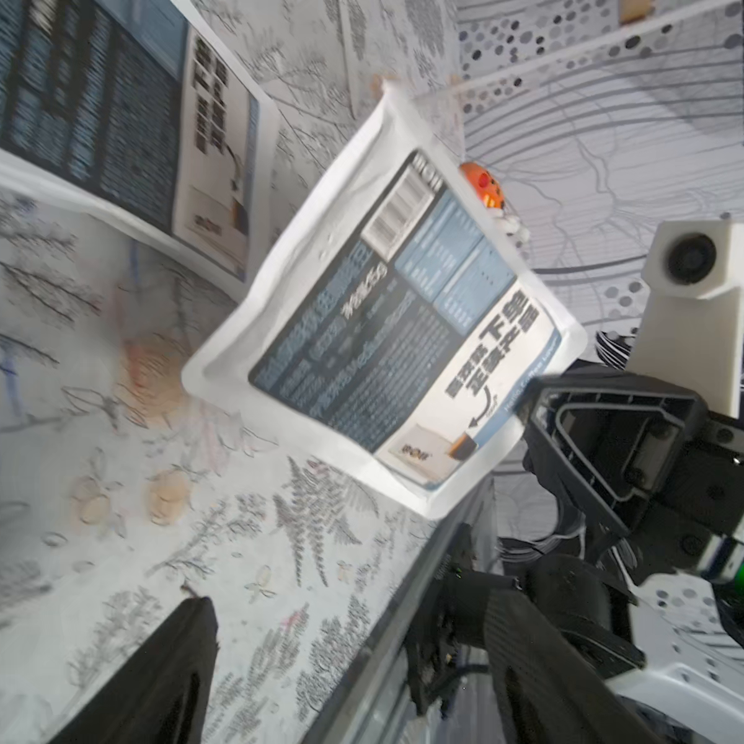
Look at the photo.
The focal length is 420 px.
Distance from the jaw tips to the white pouch near (385, 342) along the approach axis, in cm? Round it. Answer: Approximately 6 centimeters.
left or right for the white pouch near (385, 342) Answer: Right.
you need to point at the white pouch near (385, 342) - up or down in your camera picture? Answer: Up.
